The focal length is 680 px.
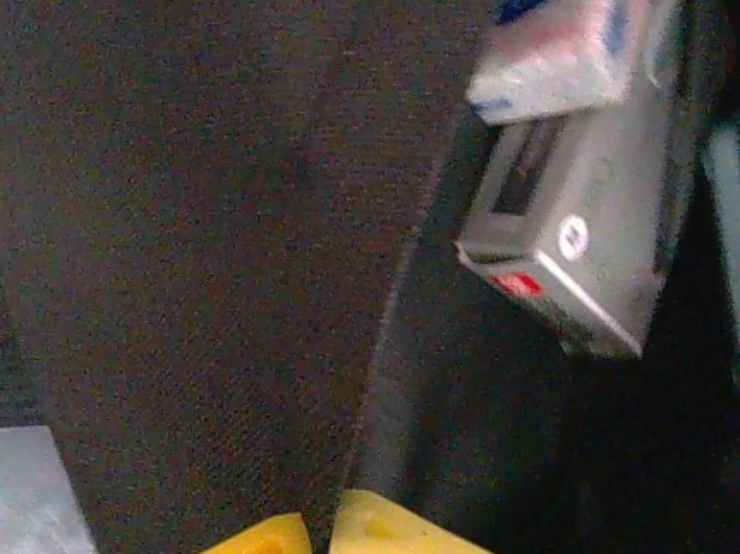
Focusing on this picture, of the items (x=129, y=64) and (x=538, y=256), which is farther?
(x=538, y=256)

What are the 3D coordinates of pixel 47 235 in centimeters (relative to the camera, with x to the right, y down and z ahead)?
(-6.4, -0.8, 12.9)

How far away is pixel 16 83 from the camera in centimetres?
13.7

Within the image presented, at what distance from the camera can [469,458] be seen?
27.3cm

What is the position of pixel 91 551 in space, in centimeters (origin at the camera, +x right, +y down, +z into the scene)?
(-7.9, 7.8, 18.4)

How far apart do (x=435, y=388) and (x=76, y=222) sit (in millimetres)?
165

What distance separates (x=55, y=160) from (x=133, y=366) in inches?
1.81

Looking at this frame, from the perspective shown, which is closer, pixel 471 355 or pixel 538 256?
pixel 538 256

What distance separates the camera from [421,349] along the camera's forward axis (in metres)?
0.25

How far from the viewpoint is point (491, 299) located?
10.73 inches

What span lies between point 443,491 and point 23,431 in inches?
6.25

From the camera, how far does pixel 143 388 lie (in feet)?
0.39

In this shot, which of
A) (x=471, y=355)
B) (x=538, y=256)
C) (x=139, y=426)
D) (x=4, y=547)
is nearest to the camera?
(x=139, y=426)

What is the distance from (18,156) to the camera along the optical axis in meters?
0.13

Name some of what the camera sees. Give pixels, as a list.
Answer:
- grey box (581,225)
- white-and-blue pack (581,2)
- black fabric panel (186,182)

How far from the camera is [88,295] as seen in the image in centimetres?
12.4

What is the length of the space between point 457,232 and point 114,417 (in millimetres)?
167

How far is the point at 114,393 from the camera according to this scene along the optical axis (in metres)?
0.12
